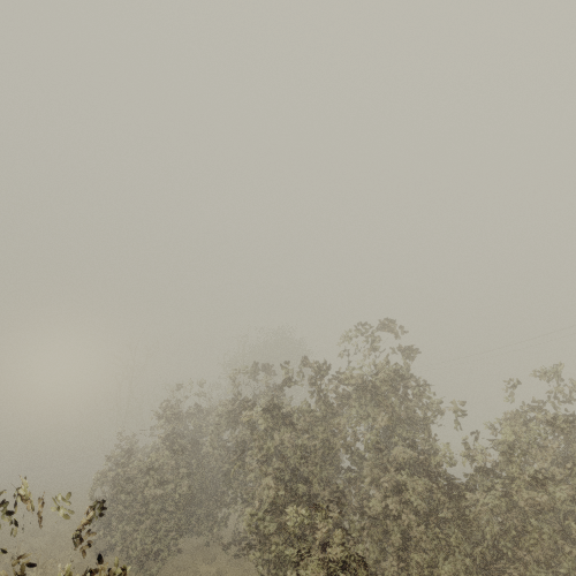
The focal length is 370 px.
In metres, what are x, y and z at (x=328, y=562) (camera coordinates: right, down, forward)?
(0.70, 4.81, 6.19)

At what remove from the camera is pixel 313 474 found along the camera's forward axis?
9364 mm

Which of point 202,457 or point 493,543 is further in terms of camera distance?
point 202,457

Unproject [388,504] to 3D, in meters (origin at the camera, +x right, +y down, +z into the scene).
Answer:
(2.26, 4.98, 8.21)

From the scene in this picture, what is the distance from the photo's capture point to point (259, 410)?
976 cm

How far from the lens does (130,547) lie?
11867mm

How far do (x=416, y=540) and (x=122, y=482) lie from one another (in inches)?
434

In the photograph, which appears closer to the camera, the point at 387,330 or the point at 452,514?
the point at 452,514

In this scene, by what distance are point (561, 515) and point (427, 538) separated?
117 inches

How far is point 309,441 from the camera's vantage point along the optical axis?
988 centimetres

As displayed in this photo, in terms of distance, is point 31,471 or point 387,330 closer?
point 387,330

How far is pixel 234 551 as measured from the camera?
515 inches

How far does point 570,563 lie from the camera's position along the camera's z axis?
675 cm

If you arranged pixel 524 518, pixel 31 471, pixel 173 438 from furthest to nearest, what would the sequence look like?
1. pixel 31 471
2. pixel 173 438
3. pixel 524 518

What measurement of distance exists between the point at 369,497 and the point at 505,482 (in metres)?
3.41

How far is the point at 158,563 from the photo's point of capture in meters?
11.5

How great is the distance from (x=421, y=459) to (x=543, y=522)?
2592 millimetres

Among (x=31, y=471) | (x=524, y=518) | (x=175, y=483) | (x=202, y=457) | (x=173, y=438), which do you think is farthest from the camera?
(x=31, y=471)

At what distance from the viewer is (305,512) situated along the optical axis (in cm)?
617

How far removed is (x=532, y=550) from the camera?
7.88 metres

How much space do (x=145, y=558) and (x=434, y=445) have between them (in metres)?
10.0
